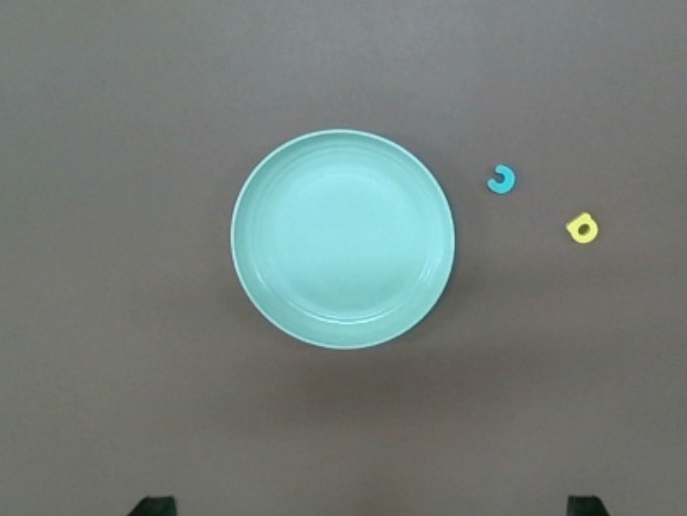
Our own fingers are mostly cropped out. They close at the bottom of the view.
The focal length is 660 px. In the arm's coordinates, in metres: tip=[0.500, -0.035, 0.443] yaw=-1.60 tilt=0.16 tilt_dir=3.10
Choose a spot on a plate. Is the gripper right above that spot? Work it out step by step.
Plate: pixel (340, 229)
Spot straight below the gripper: (404, 210)
Error right in the image ≈ -0.059 m
Error up in the image ≈ -0.017 m
Image right, in the arm's axes = (cos(yaw), sin(yaw)) = (cos(-1.60), sin(-1.60)) = (-0.029, -1.000)
Image up, in the arm's axes = (-sin(yaw), cos(yaw)) = (1.000, -0.029)
Move = error right × image right + error up × image up = -0.059 × (-0.029, -1.000) + (-0.017) × (1.000, -0.029) = (-0.015, 0.059) m
Target = tip + move = (0.500, -0.035) + (-0.015, 0.059) = (0.485, 0.024) m
Distance to move = √((-0.015)² + 0.059²) = 0.061 m
Lined up (within 0.02 m)? 0.061 ≥ 0.02, so no
